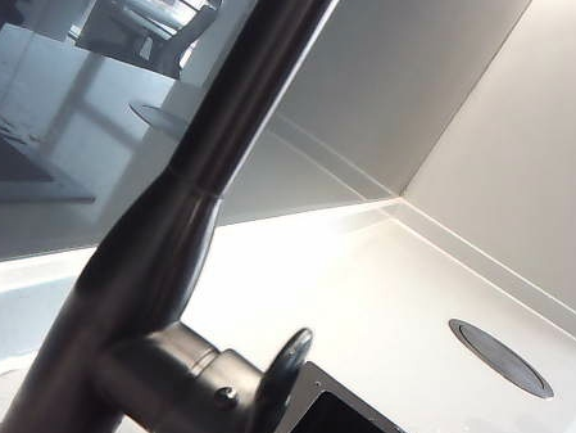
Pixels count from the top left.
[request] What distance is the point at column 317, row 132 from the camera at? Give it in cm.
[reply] ~62.3 cm.
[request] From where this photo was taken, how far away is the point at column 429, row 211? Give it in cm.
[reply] ~134.1 cm.
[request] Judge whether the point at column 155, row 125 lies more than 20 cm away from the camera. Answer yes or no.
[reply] Yes.
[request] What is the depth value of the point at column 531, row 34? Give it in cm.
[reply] ~125.5 cm.
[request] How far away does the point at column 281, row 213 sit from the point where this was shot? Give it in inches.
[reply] ~25.8 in.
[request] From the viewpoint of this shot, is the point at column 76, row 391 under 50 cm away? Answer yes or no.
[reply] Yes.
